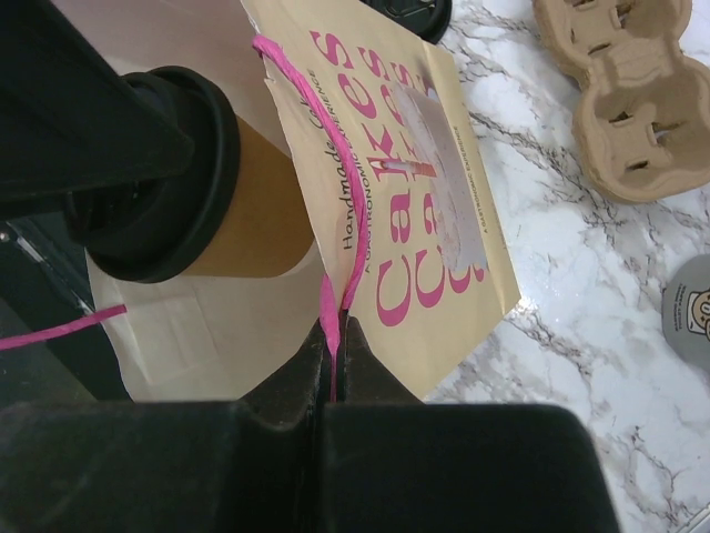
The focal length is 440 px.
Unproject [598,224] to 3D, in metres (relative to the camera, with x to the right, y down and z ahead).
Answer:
(0.222, -0.040, 0.398)

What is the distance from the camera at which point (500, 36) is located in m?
0.408

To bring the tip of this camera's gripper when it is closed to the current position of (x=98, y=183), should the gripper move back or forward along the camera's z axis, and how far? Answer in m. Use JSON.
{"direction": "back", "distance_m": 0.030}

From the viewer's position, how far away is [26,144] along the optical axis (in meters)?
0.104

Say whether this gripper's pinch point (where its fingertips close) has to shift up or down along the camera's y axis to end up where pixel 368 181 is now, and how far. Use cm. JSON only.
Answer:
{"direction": "up", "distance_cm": 5.1}

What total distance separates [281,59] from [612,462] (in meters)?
0.442

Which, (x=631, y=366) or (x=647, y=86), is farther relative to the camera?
(x=631, y=366)

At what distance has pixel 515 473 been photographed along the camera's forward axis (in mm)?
31

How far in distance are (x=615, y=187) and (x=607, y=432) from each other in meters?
0.224

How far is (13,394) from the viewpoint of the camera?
0.455 m

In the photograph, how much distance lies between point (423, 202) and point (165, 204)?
0.106m

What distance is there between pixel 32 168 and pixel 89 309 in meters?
0.403

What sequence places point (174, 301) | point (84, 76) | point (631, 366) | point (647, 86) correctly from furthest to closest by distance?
point (631, 366) → point (647, 86) → point (174, 301) → point (84, 76)

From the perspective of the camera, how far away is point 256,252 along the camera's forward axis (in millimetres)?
196

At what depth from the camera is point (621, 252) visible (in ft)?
1.299

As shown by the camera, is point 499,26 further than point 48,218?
No

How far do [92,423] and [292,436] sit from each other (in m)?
0.020

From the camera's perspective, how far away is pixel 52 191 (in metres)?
0.109

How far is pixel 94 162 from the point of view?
0.117 meters

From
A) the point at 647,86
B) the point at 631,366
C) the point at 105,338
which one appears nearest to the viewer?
the point at 647,86

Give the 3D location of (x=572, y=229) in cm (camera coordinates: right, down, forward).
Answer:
(19.9, -3.6, 40.1)

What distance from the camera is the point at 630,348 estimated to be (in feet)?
1.296

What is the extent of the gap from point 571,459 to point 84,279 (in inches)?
20.32

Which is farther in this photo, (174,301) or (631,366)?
(631,366)

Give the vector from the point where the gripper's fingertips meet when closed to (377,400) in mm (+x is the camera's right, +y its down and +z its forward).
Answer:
(10, 4, -70)

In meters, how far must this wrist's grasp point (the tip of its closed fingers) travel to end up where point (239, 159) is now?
0.072

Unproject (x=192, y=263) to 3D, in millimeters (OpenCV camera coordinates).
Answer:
(-64, -2, 169)
